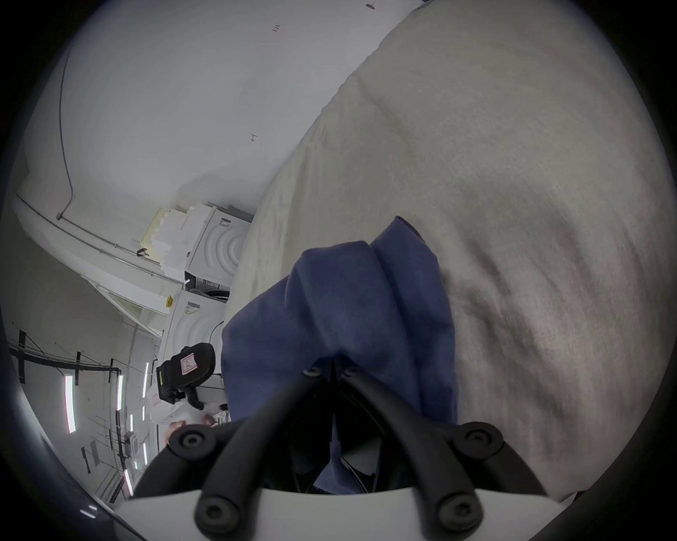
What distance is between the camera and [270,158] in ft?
3.593

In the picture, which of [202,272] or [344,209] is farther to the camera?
[202,272]

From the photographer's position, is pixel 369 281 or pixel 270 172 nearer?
pixel 369 281

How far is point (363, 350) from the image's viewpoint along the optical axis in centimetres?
9.2

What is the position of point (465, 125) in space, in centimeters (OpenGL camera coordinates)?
(8.2, 9.5, -9.0)

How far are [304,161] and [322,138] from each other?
0.077 metres

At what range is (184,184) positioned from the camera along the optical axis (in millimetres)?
1174

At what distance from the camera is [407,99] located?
152 mm

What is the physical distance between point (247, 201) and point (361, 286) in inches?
62.24

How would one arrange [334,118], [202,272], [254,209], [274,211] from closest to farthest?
[334,118], [274,211], [202,272], [254,209]

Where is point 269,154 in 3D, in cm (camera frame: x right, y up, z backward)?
(-43.2, 72.5, -107.0)

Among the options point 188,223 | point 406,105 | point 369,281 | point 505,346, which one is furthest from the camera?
point 188,223

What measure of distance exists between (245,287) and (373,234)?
0.517 m

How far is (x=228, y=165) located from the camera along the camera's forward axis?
1106 millimetres

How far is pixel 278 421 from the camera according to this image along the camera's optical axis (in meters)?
0.051

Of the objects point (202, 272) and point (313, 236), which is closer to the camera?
point (313, 236)

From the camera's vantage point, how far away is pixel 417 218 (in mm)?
110

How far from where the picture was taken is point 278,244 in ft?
1.190

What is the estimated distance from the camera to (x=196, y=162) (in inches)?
40.75

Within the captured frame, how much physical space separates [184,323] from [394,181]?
3.912 ft

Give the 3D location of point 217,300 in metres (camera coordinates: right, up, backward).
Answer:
(-0.719, -0.176, -1.042)

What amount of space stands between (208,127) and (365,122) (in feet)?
4.047
